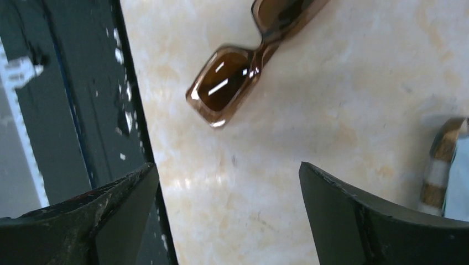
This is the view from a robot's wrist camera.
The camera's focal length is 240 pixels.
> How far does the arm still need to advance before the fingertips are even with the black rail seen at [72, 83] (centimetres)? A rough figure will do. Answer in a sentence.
The fingertips would draw even with the black rail seen at [72, 83] after a forward move of 10 cm.
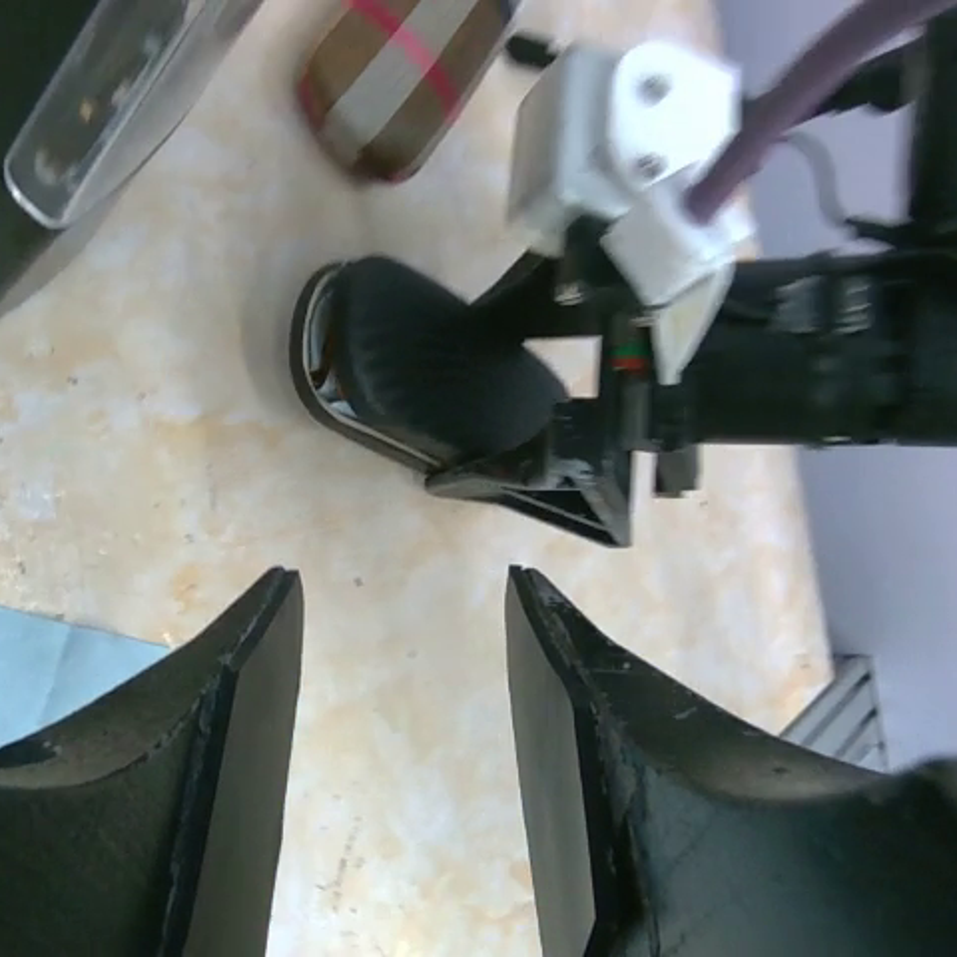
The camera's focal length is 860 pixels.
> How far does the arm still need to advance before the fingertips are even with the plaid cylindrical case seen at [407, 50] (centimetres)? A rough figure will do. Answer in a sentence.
The fingertips would draw even with the plaid cylindrical case seen at [407, 50] after a forward move of 25 cm.
